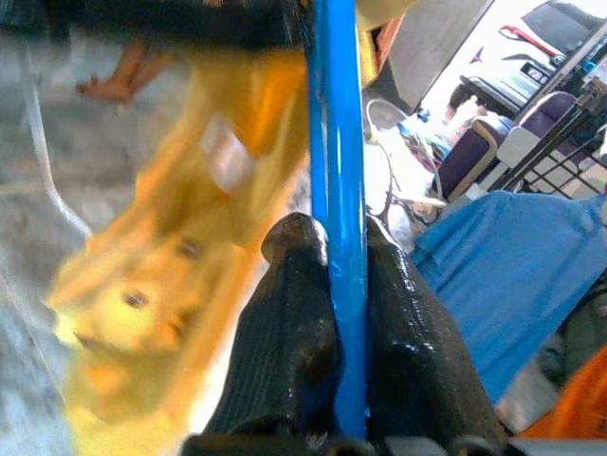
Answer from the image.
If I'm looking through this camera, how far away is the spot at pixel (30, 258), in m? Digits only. 0.930
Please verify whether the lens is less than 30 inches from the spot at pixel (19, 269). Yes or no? no
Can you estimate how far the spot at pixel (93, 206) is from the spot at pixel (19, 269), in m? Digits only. 0.267
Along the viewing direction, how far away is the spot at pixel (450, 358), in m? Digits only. 0.058
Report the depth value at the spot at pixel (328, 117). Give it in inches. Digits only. 3.1
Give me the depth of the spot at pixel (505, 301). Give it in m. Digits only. 0.762
